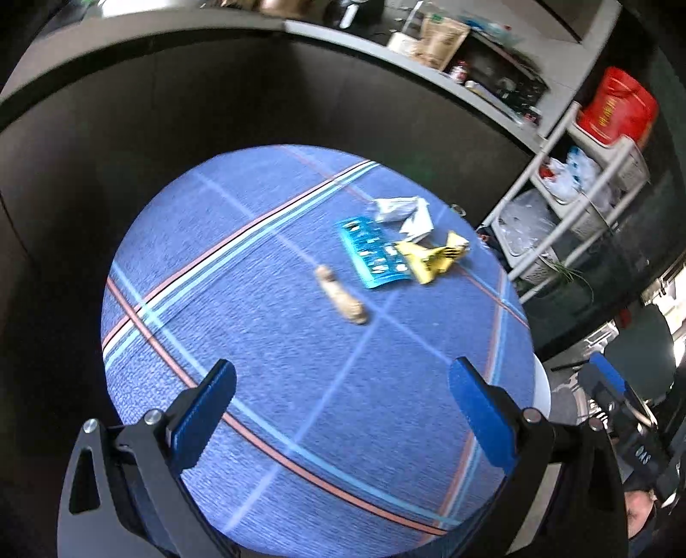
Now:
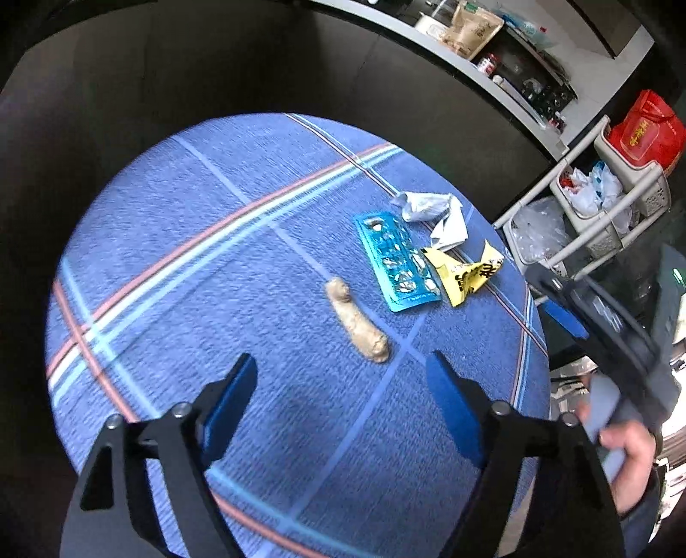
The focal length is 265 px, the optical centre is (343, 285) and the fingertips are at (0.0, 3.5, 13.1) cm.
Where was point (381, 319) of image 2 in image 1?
[361, 294]
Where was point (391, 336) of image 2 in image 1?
[369, 306]
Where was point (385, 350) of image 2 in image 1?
[361, 314]
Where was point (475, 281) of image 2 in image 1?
[442, 263]
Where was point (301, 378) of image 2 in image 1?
[300, 334]
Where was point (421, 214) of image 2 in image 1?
[391, 215]
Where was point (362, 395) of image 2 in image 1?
[348, 347]
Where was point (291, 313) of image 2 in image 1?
[291, 290]
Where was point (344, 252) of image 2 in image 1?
[330, 248]
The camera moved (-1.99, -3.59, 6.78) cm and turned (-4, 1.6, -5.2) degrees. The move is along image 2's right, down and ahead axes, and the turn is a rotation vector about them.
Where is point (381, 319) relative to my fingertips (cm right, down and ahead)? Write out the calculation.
Same point in image 1: (361, 294)
Lens distortion: small
With the camera's turn undone = (361, 294) rotated by (4, -1.6, 5.2) degrees = (354, 277)
Parallax in y = 277 - 319 = -42 px
Pixels from centre = 277 - 285 = -8 px
Depth = (focal length × move down - pixels from centre × move ahead) / parallax = (265 × (-3.59) - (-8) × 6.78) / (-42) = (-951.35 - (-54.24)) / (-42) = -897.11 / (-42) = 21.4 cm
Right of the camera = (x - centre x) × depth / focal length = (381 - 343) × 21.4 / 265 = 3.1 cm
Down from the camera = (y - centre y) × depth / focal length = (319 - 285) × 21.4 / 265 = 2.7 cm
From the fingertips = (right, down, depth) - fingertips = (3.1, 2.7, 21.4) - (0.0, 3.5, 13.1) = (3.1, -0.8, 8.3) cm
Would closing now pinch that exact spot? no
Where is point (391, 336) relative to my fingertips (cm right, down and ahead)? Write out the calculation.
Same point in image 1: (369, 306)
Lens distortion: small
With the camera's turn undone = (369, 306) rotated by (4, -1.6, 5.2) degrees = (360, 289)
Parallax in y = 289 - 336 = -47 px
Pixels from centre = 289 - 285 = 4 px
Depth = (focal length × move down - pixels from centre × move ahead) / parallax = (265 × (-3.59) - 4 × 6.78) / (-47) = (-951.35 - 27.12) / (-47) = -978.47 / (-47) = 20.8 cm
Right of the camera ≈ 3.9 cm
Down from the camera ≈ 4.1 cm
From the fingertips = (right, down, depth) - fingertips = (3.9, 4.1, 20.8) - (0.0, 3.5, 13.1) = (3.9, 0.6, 7.7) cm
Would closing now pinch that exact spot? no
